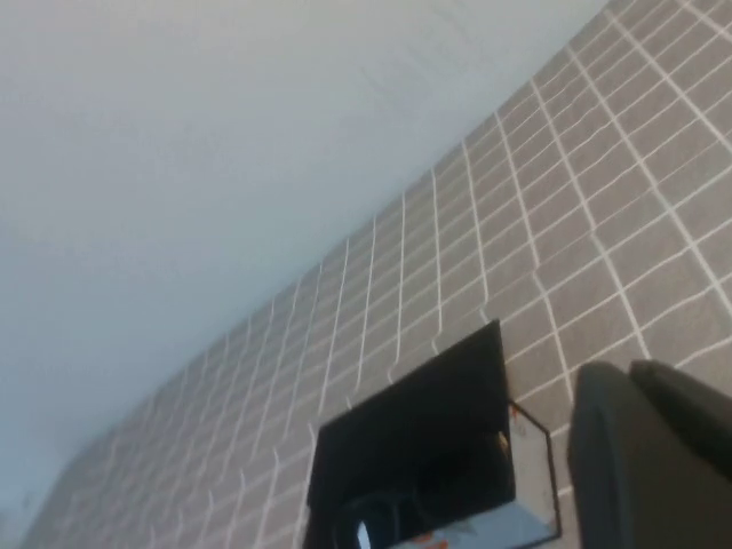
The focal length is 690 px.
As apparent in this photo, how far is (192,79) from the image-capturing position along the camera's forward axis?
77.8 centimetres

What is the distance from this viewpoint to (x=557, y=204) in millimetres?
559

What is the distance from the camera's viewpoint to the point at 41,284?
96.6 centimetres

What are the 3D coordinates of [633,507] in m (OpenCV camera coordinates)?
(0.028, 0.023, 0.073)

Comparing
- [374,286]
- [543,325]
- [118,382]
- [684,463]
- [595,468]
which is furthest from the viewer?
[118,382]

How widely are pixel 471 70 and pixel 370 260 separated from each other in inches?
9.32

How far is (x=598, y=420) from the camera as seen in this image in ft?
0.33

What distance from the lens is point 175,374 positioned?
1078 millimetres

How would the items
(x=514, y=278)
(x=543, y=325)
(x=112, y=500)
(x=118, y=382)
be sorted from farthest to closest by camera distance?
(x=118, y=382) → (x=112, y=500) → (x=514, y=278) → (x=543, y=325)

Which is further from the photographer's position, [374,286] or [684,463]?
[374,286]

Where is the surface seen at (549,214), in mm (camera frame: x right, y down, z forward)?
(149, -60, 558)

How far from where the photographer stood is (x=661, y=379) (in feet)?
0.35

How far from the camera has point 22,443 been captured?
1.18 m

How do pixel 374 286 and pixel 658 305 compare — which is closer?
pixel 658 305

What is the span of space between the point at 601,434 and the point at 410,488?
31.8cm

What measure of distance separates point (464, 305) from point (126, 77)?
477 millimetres

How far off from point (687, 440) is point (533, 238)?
1.566ft

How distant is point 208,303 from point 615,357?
69.1cm

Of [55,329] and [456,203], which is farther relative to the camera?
[55,329]

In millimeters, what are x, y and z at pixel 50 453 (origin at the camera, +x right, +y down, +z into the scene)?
(-533, 280, 1193)

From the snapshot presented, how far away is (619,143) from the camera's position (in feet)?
1.78

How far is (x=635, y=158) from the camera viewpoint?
514 millimetres

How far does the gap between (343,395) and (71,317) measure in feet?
1.80
